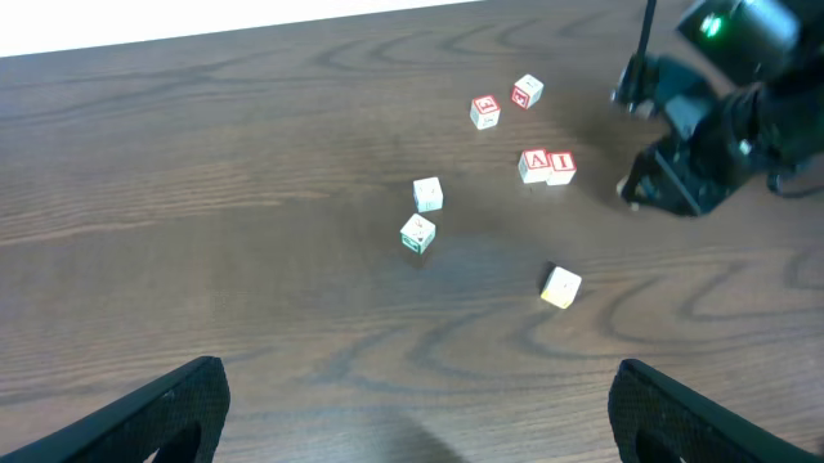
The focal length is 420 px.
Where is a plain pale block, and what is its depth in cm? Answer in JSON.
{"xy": [561, 284], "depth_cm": 45.2}
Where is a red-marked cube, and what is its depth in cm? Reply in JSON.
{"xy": [533, 166], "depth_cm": 52.0}
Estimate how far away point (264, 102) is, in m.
0.61
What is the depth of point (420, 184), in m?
0.51
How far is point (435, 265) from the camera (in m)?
0.49
